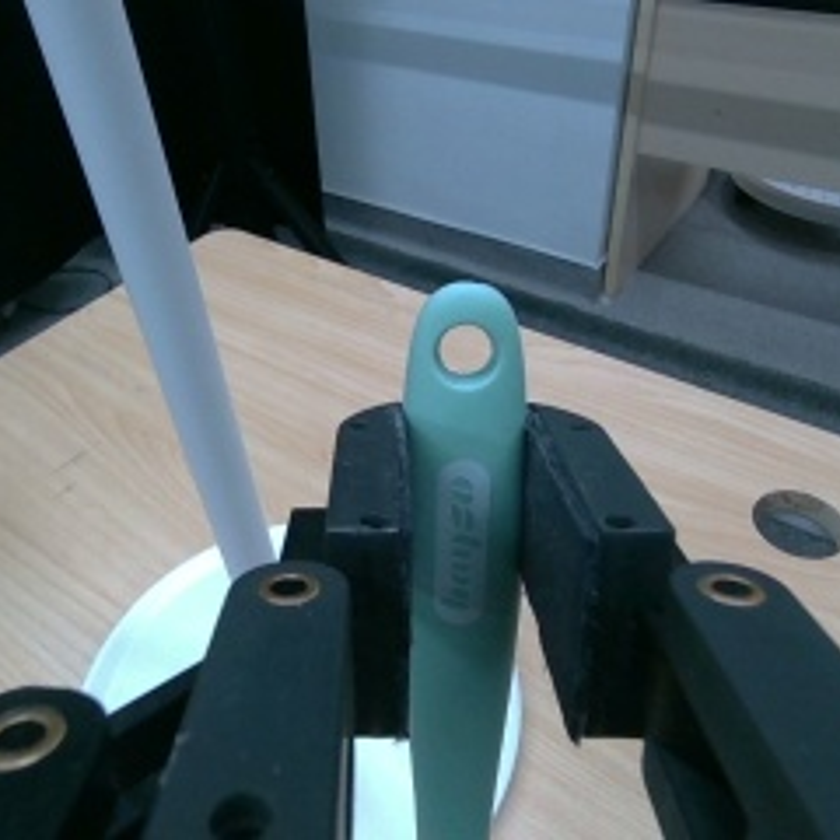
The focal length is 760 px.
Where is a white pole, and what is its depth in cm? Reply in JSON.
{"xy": [106, 134], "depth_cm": 16.9}
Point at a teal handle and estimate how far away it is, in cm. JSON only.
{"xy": [463, 407], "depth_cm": 9.7}
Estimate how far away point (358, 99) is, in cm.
169.1
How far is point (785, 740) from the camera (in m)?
0.052
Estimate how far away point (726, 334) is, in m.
1.523
